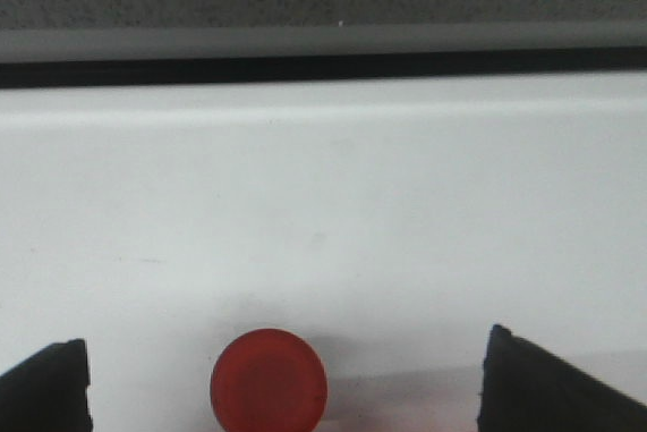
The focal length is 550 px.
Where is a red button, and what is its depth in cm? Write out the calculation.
Pixel: (267, 379)
Endpoints: (211, 390), (326, 390)
Size in pixels = 326 - 211 = 115 px
True size ≈ 3.8 cm
Depth = focal length · true size / size in pixels = 550 · 3.8 / 115 = 18.2 cm
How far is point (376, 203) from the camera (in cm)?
28.4
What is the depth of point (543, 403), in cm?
8.2
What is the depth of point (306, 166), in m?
0.285
